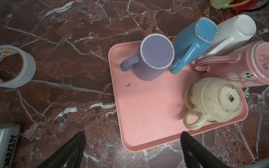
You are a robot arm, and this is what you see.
Q1. How far am I from the purple mug @ 152,58, measured at the fingertips? Use inches.
A1. 5.6 inches.

Q2. How far am I from the tall white mug @ 233,32, measured at the fingertips? Use inches.
A2. 11.8 inches.

Q3. How far am I from the dotted blue mug @ 193,37, measured at the fingertips? Use inches.
A3. 8.3 inches.

